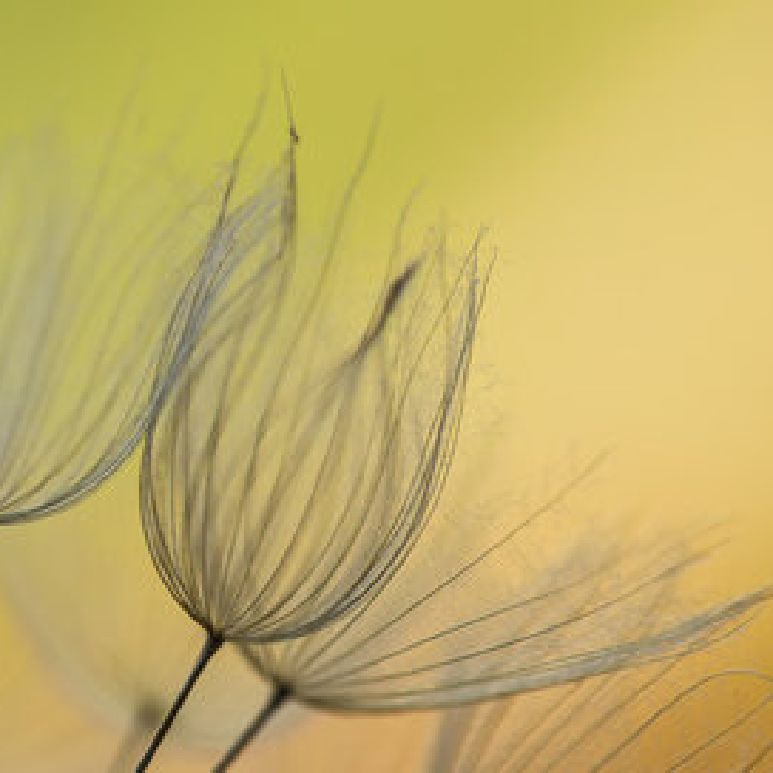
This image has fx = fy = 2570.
Operator: distance from camera to the dandelion seed @ 504,612? In inches, please.
Robot: 2.4
Operator: distance from camera to the spot at 726,683? In inches, please.
Robot: 2.4
Operator: distance from camera to the spot at 470,152? In inches, please.
Robot: 3.4
Operator: distance from camera to the spot at 748,473? In inches, please.
Robot: 3.1
Operator: distance from camera to the spot at 518,194? In inches, please.
Robot: 3.3
Operator: What is the distance between the spot at 518,194 and the dandelion seed @ 504,612, measured point to point? In inches, please.
Robot: 1.1
